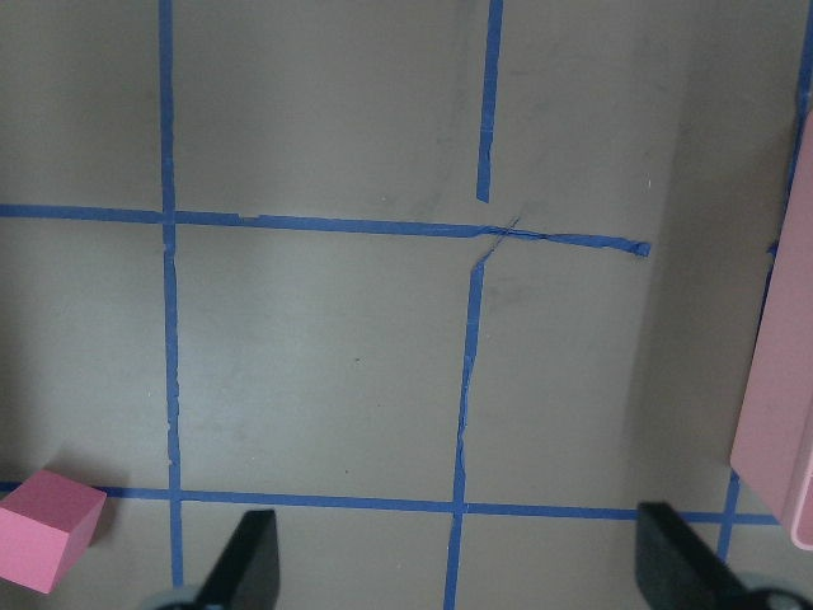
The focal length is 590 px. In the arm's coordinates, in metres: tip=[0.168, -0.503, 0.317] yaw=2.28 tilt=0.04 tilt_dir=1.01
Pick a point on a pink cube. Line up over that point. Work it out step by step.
Pink cube: pixel (48, 515)
Spot straight below the gripper: (422, 324)
Gap right in the picture ~ -0.293 m
Gap up in the picture ~ -0.135 m
Picture right, in the arm's axes = (cos(yaw), sin(yaw)) = (cos(2.28), sin(2.28)) = (-0.651, 0.759)
Picture up, in the arm's axes = (-sin(yaw), cos(yaw)) = (-0.759, -0.651)
Move = gap right * picture right + gap up * picture up = -0.293 * (-0.651, 0.759) + (-0.135) * (-0.759, -0.651) = (0.293, -0.135) m
Goal = tip + move = (0.168, -0.503) + (0.293, -0.135) = (0.461, -0.638) m
Distance to move = sqrt(0.293**2 + (-0.135)**2) = 0.323 m
Lined up already (within 0.02 m)? 0.323 >= 0.02, so no
